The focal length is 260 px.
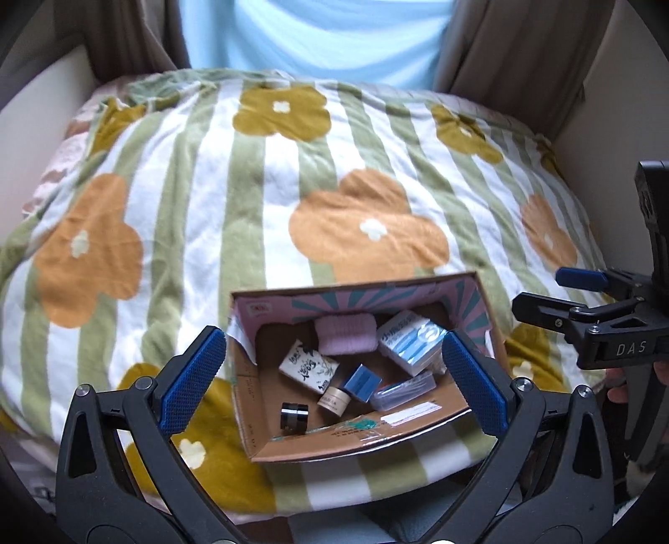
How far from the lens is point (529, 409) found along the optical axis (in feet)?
0.180

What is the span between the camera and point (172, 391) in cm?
6.7

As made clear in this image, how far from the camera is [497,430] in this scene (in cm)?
5.9

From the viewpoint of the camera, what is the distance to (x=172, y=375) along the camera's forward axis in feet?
0.242

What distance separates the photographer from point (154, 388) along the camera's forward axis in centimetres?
6.6

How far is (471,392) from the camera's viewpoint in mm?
82

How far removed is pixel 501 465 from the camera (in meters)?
0.039

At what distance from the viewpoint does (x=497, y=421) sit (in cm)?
6.1

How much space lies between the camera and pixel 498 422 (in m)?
0.060
